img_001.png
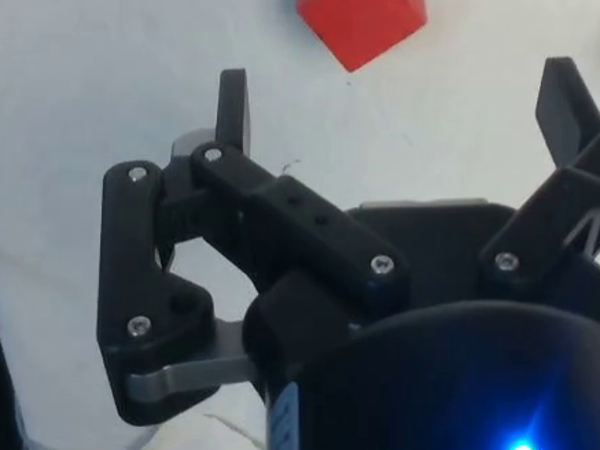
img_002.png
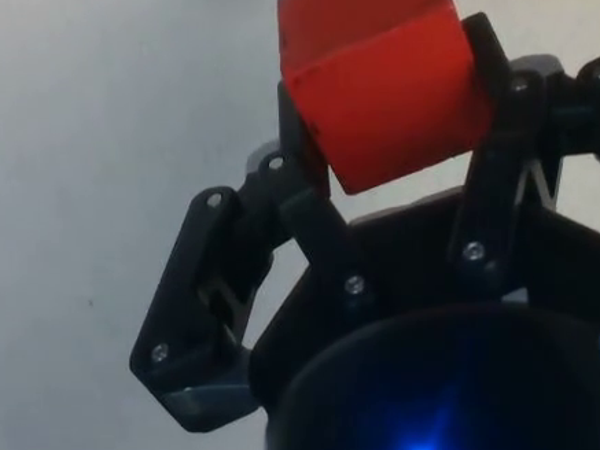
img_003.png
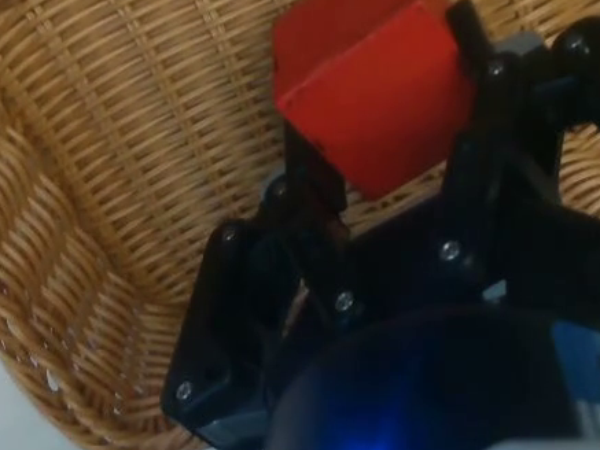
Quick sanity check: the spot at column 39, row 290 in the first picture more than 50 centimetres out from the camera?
Yes.
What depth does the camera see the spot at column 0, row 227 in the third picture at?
27.7 centimetres.
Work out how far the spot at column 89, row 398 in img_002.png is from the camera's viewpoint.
51.8 centimetres.
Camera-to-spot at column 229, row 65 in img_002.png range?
42.3 centimetres.
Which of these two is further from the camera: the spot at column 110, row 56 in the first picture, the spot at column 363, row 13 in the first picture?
The spot at column 110, row 56 in the first picture.
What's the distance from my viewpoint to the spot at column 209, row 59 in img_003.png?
29.4 centimetres.
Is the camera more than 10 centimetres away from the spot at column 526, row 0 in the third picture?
Yes.
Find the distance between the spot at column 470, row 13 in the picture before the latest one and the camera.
41.4 centimetres.
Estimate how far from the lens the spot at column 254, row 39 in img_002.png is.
41.7 centimetres.
